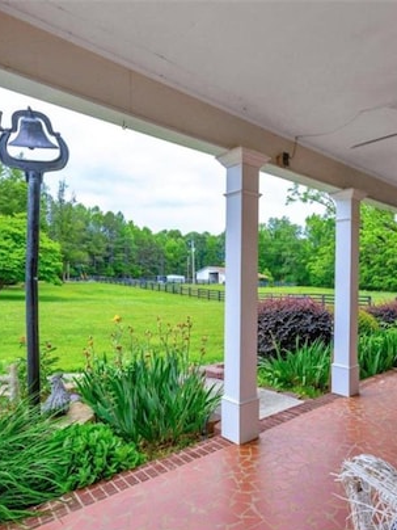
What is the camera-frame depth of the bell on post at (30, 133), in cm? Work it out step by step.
Edges: (9, 140), (57, 148)
True size across the line of sight: about 39.1 cm
Size in pixels = sqrt((57 - 9)^2 + (148 - 140)^2) = 49 px
Focal length: about 370 px
Depth = focal length * true size / size in pixels = 370 * 39.1 / 49 = 295.2 cm
